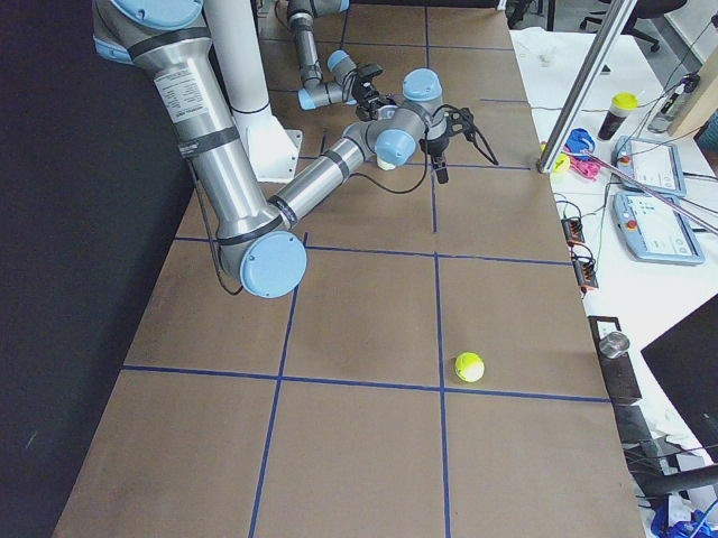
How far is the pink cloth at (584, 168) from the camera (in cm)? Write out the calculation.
Endpoints: (570, 163), (599, 173)
Actual size ~ 11.7 cm
Apparent size = sqrt((599 - 570)**2 + (173 - 163)**2) = 31 px
Focal length ~ 410 px
Distance = focal length * actual size / apparent size = 410 * 11.7 / 31 = 154.7 cm
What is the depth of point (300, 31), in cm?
151.3
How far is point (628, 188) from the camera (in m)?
1.51
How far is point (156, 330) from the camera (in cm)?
109.2
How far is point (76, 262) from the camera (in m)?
0.96
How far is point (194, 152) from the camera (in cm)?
62.6
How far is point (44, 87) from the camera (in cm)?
80.4
